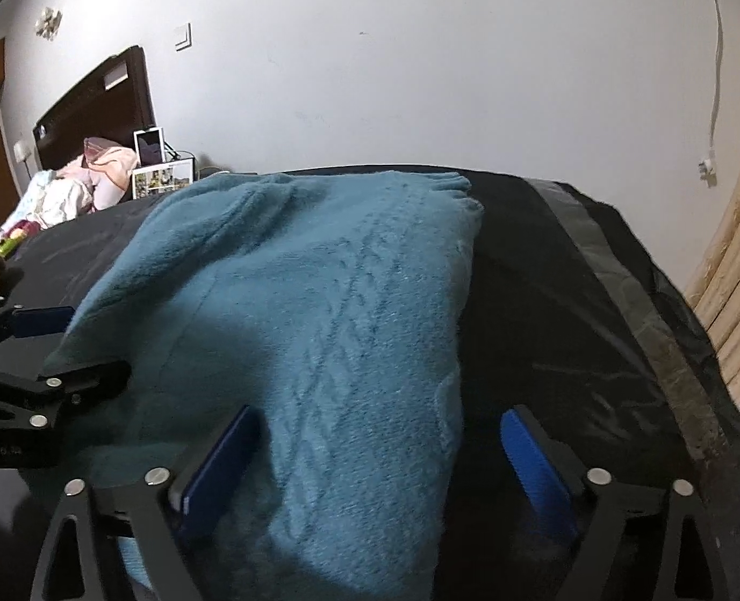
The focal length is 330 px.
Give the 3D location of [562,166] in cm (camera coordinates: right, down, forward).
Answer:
(56.2, -40.1, 80.1)

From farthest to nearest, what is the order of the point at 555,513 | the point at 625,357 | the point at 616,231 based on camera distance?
the point at 616,231 > the point at 625,357 > the point at 555,513

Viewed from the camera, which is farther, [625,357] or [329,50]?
[329,50]

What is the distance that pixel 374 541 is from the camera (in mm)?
65

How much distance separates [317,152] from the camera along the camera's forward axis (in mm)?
965

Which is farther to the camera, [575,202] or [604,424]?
[575,202]

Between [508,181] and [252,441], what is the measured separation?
1.476ft

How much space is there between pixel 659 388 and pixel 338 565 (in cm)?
23.9

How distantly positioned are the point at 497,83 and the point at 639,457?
35.94 inches

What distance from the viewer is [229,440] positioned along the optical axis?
0.081 metres

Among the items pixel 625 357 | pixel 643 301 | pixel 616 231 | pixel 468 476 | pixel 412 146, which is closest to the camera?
pixel 468 476

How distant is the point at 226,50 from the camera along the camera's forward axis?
2.538 ft

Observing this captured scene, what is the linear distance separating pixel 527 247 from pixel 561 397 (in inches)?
6.54

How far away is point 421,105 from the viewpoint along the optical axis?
805mm

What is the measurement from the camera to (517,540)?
114 mm

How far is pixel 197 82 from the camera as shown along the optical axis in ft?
2.842

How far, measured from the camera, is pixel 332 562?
62 mm

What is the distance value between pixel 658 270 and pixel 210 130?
1286mm

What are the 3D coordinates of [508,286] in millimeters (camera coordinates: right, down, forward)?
(111, -12, 250)

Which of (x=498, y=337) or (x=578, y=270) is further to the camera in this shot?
(x=578, y=270)

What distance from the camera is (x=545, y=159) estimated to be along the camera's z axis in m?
0.806

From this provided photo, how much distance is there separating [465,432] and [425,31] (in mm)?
937

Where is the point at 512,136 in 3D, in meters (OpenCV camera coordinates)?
(0.398, -0.469, 0.795)
